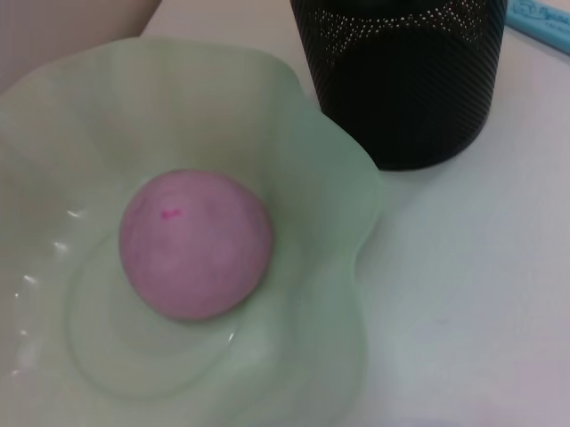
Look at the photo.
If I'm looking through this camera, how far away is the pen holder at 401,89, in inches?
About 8.1 in from the camera.
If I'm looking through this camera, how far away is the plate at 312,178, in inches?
About 8.6 in from the camera.
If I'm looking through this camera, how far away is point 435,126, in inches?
About 9.0 in from the camera.
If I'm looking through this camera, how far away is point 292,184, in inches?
About 9.1 in from the camera.
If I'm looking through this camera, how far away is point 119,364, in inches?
About 9.6 in from the camera.
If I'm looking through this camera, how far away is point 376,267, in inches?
About 9.3 in from the camera.
